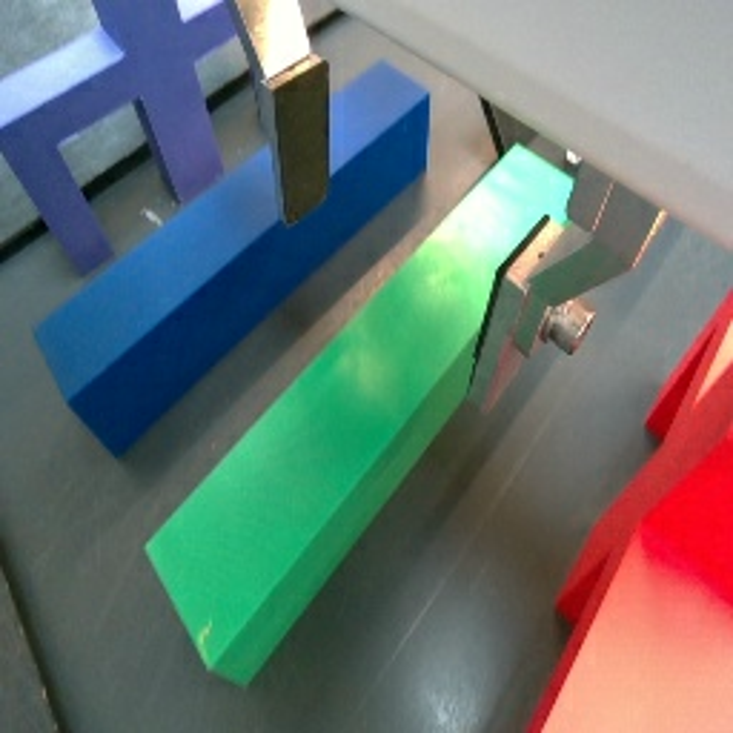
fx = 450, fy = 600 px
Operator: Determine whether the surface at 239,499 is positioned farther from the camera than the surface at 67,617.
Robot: no
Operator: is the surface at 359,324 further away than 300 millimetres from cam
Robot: no
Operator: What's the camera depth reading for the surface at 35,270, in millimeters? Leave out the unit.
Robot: 246
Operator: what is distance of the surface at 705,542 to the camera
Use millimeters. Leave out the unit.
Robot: 93
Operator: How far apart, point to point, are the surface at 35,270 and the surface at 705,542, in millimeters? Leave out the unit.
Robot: 302
